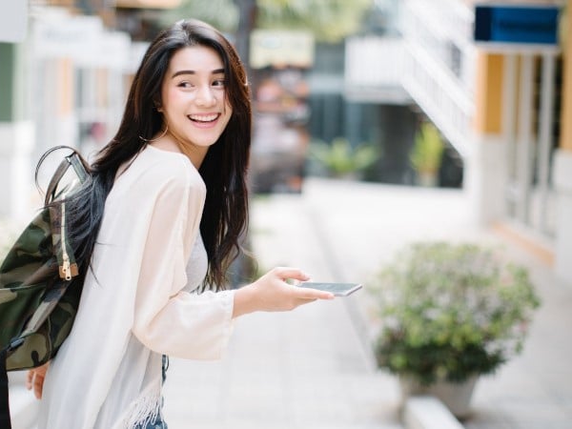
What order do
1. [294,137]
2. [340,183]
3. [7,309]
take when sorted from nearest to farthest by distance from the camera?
1. [7,309]
2. [294,137]
3. [340,183]

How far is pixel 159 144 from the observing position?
214 centimetres

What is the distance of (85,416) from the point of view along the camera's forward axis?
1992mm

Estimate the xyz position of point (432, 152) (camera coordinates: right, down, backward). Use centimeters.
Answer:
(298, -127, -2013)

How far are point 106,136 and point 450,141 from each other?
22.6 feet

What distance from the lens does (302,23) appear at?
20.6 m

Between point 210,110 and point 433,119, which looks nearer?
point 210,110

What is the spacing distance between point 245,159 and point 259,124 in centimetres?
1390

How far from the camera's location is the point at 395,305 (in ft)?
16.5

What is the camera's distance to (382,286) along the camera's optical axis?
520 cm

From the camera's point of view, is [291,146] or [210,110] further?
[291,146]

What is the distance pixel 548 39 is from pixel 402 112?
42.7 feet

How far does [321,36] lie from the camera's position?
2128cm

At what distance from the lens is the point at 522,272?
5.07m

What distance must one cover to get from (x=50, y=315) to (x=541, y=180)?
10115 millimetres

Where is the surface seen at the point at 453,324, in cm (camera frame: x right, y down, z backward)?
(82, 54, -488)

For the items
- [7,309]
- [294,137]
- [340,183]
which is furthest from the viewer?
[340,183]

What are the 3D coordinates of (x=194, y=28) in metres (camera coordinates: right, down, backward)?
(-0.20, -0.41, -2.15)

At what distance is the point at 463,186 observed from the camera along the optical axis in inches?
796

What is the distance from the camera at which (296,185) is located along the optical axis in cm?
1657

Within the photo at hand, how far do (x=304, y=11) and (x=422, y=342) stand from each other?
53.0ft

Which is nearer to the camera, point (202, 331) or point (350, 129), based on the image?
point (202, 331)

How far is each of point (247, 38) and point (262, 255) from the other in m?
3.04
